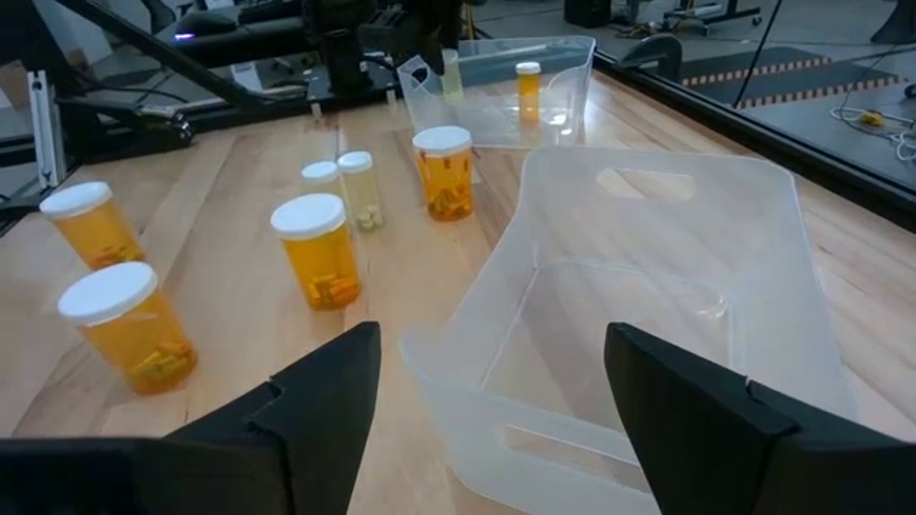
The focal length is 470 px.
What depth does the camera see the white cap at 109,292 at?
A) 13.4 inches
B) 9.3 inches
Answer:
B)
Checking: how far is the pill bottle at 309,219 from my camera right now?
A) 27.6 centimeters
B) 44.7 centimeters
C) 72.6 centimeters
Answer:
A)
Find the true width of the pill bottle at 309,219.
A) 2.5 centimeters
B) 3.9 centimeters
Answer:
B)
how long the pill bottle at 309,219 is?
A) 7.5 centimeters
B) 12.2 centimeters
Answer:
A)
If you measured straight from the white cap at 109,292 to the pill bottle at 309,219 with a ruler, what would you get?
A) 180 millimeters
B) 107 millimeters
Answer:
B)
